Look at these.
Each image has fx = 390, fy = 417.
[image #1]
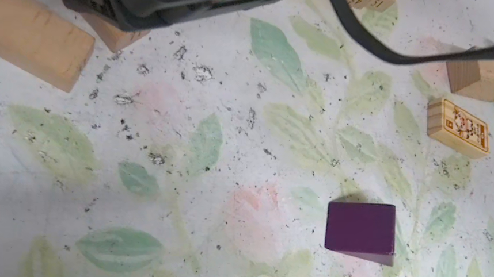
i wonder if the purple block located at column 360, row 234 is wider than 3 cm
Yes.
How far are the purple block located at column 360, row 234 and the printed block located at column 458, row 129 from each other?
Approximately 14 cm.
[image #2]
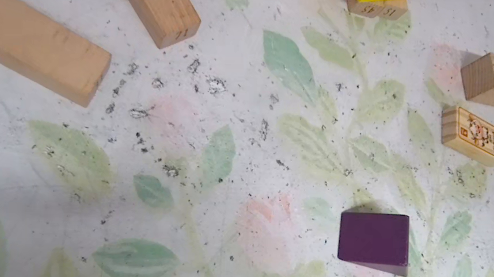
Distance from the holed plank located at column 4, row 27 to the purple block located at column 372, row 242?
Approximately 21 cm.
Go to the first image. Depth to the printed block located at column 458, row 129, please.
Approximately 32 cm.
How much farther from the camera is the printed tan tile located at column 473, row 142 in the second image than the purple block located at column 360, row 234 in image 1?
7 cm.
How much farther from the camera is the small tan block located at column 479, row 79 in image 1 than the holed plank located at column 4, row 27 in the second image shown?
16 cm.
